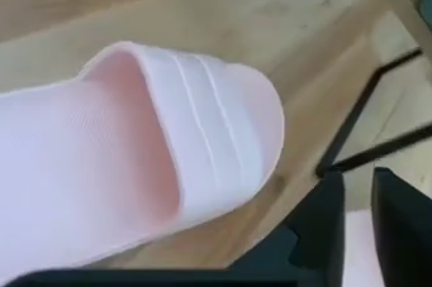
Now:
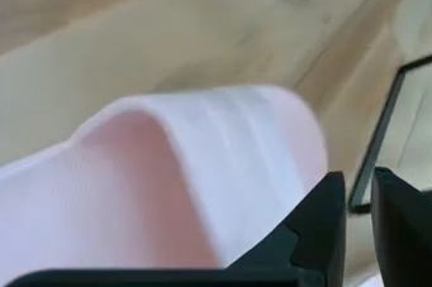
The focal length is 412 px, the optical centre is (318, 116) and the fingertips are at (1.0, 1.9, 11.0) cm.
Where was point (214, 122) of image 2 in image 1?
[181, 73]
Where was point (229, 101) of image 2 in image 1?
[195, 60]
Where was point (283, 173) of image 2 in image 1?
[239, 126]
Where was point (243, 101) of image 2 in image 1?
[206, 62]
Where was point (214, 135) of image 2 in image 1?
[180, 84]
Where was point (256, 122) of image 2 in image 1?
[215, 79]
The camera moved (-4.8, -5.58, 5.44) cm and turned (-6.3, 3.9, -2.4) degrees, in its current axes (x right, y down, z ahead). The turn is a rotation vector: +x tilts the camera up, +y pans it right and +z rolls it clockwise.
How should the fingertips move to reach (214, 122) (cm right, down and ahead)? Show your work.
Match in image 1: (181, 73)
Lens distortion: small
Without the rotation = (181, 73) rotated by (6.3, -3.9, 2.4) degrees = (149, 18)
Parallax in y = 18 − 122 = -104 px
Pixels from centre = 18 − 116 = -98 px
Depth = (focal length × move down − pixels from centre × move ahead) / parallax = (412 × (-5.58) − (-98) × 5.44) / (-104) = (-2298.96 − (-533.12)) / (-104) = -1765.84 / (-104) = 17.0 cm
Right of the camera = (x − centre x) × depth / focal length = (214 − 318) × 17.0 / 412 = -4.3 cm
Down from the camera = (y − centre y) × depth / focal length = (122 − 116) × 17.0 / 412 = 0.2 cm
From the fingertips = (right, down, depth) − fingertips = (-4.3, 0.2, 17.0) − (1.0, 1.9, 11.0) = (-5.3, -1.7, 6.0) cm
Between the fingers? no
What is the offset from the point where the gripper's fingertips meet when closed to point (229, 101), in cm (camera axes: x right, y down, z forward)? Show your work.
Match in image 1: (195, 60)
Lens distortion: small
Without the rotation = (195, 60) rotated by (6.3, -3.9, 2.4) degrees = (164, 5)
Parallax in y = 5 − 101 = -96 px
Pixels from centre = 5 − 116 = -111 px
Depth = (focal length × move down − pixels from centre × move ahead) / parallax = (412 × (-5.58) − (-111) × 5.44) / (-96) = (-2298.96 − (-603.84)) / (-96) = -1695.12 / (-96) = 17.7 cm
Right of the camera = (x − centre x) × depth / focal length = (229 − 318) × 17.7 / 412 = -3.8 cm
Down from the camera = (y − centre y) × depth / focal length = (101 − 116) × 17.7 / 412 = -0.6 cm
From the fingertips = (right, down, depth) − fingertips = (-3.8, -0.6, 17.7) − (1.0, 1.9, 11.0) = (-4.8, -2.5, 6.7) cm
Between the fingers? no
